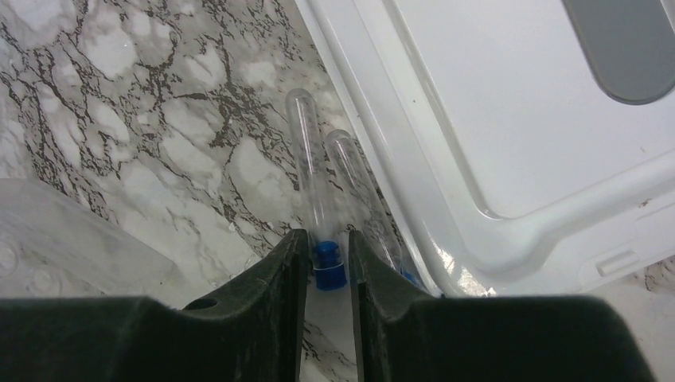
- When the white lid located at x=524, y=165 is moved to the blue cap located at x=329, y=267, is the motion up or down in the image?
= down
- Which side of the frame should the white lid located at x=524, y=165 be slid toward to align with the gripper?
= left
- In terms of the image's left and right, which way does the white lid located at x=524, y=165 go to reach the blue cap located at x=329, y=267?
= left
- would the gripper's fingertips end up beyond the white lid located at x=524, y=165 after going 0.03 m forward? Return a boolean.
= True
